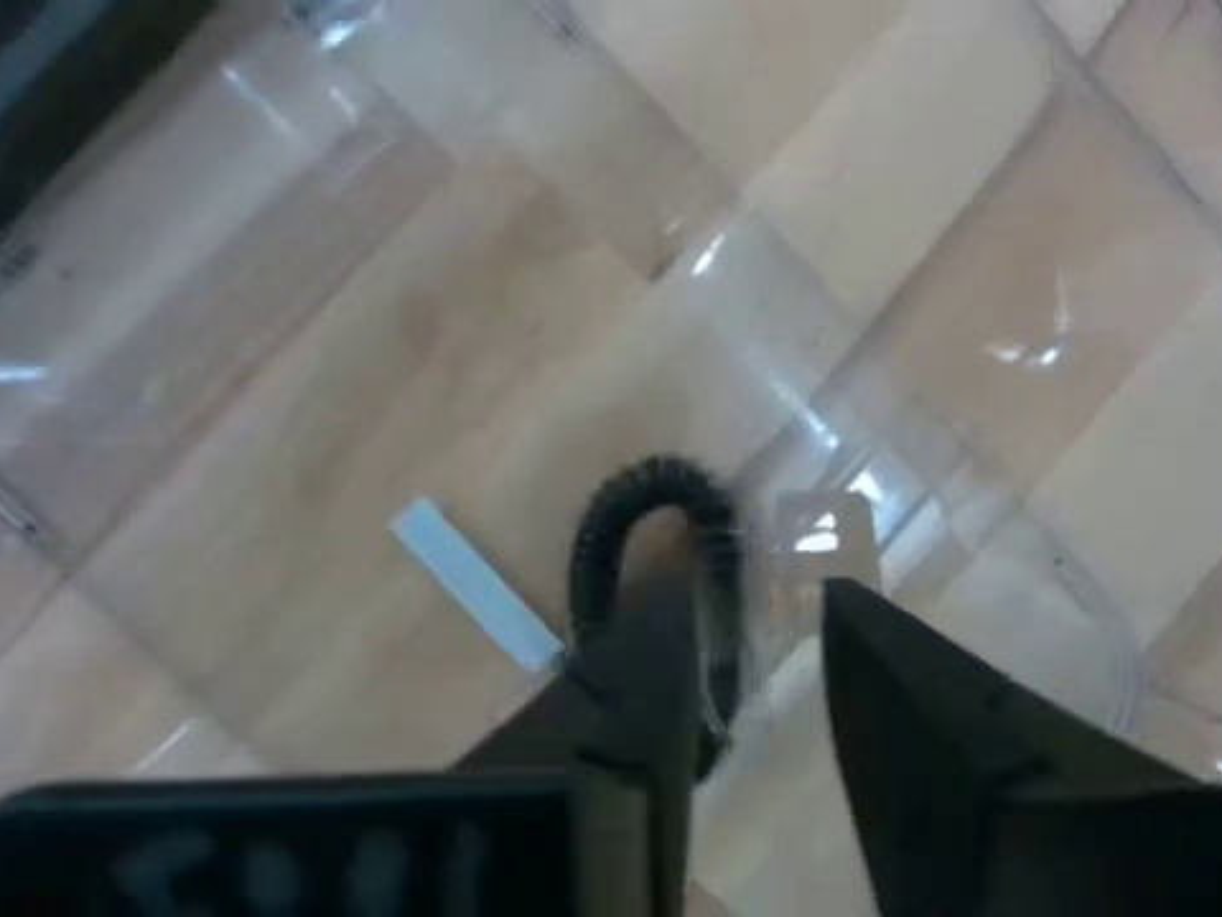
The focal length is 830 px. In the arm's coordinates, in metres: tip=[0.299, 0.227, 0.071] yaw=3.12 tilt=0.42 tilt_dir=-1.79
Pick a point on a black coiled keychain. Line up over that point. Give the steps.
Black coiled keychain: at (663, 482)
Where the gripper would land: (706, 567)
Offset right in the image ~ -0.011 m
Offset up in the image ~ 0.021 m
Image right, in the arm's axes = (cos(yaw), sin(yaw)) = (cos(3.12), sin(3.12)) = (-1.000, 0.022)
Image up, in the arm's axes = (-sin(yaw), cos(yaw)) = (-0.022, -1.000)
Move = offset right * image right + offset up * image up = -0.011 * (-1.000, 0.022) + 0.021 * (-0.022, -1.000) = (0.011, -0.021) m
New position = tip + move = (0.299, 0.227) + (0.011, -0.021) = (0.310, 0.206) m
Distance to move = sqrt(0.011**2 + (-0.021)**2) = 0.024 m
Lined up to begin with (within 0.02 m)? 0.024 >= 0.02, so no
